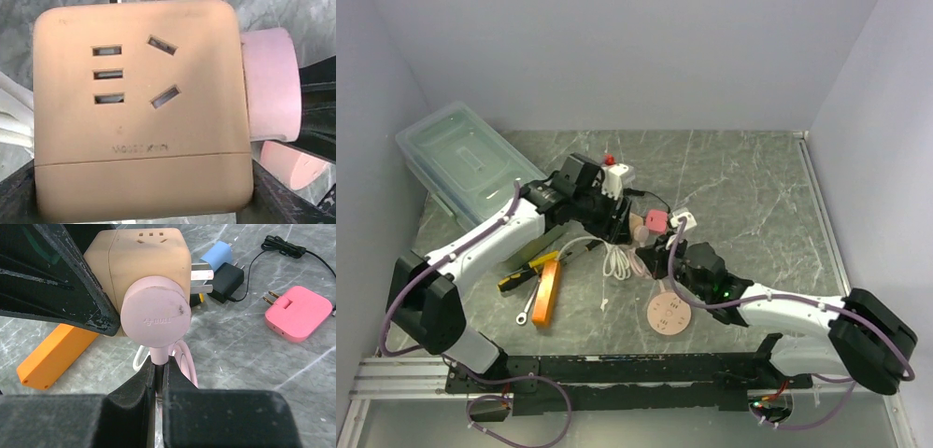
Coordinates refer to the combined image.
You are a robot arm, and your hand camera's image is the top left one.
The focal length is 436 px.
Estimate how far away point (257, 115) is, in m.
0.122
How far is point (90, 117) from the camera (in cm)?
11.0
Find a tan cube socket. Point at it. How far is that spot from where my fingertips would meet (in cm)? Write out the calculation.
Where the fingertips would meet: pixel (151, 162), depth ≈ 14.9 cm
Tan cube socket: pixel (141, 110), depth ≈ 11.0 cm
Forward = object depth - fingertip depth = 11.0 - 14.9 = -3.9 cm
Right of the fingertips ≈ -0.1 cm
Down from the fingertips ≈ -1.8 cm
Total distance = √(forward² + right² + down²) = √((-3.9)² + (-0.1)² + (-1.8)²) = 4.3 cm
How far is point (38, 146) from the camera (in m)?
0.110
